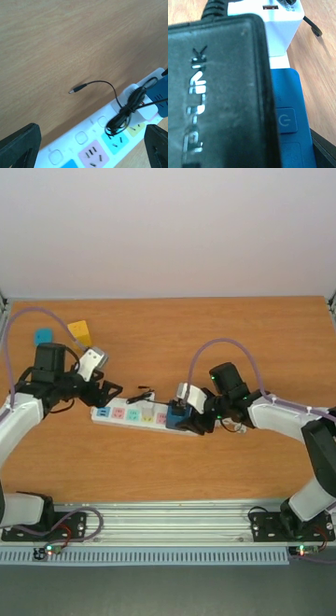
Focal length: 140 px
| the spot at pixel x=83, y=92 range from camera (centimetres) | 26.3 |
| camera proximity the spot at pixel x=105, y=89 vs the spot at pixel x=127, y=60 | spot at pixel x=105, y=89 |
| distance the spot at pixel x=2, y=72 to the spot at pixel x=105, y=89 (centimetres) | 19.3 |
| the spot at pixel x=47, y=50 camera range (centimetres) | 28.8 |
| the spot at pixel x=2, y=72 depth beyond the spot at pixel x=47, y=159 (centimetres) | 5.3 |
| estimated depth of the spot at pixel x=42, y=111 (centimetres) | 23.5 |
